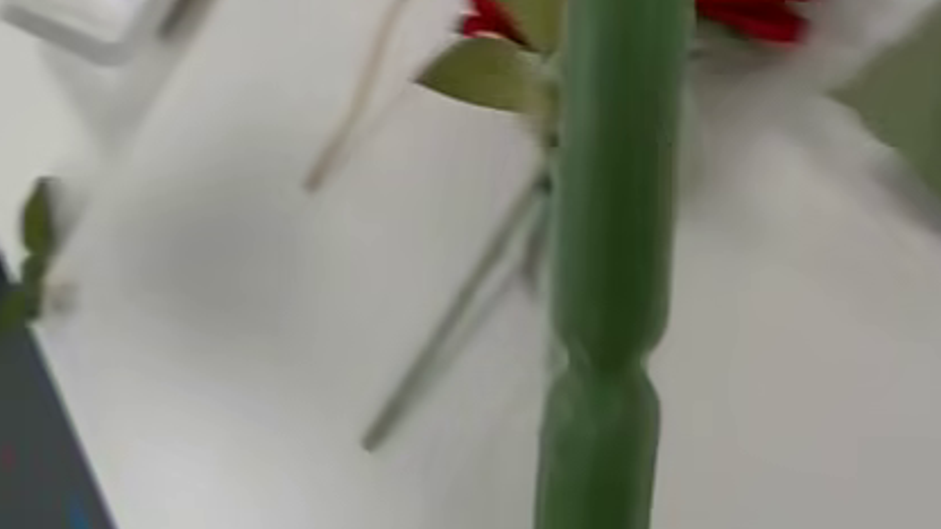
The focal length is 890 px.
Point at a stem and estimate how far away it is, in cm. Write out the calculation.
Location: (408, 389)
Endpoints: (368, 450), (546, 174)
Span in the image = √((546 − 368)² + (450 − 174)²) = 328 px
Physical span ≈ 15.5 cm
Distance from the camera = focal length × physical span / span in the image = 890 × 15.5 / 328 = 42.1 cm
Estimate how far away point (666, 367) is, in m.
0.339
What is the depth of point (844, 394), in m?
0.295
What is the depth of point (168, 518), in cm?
49.2
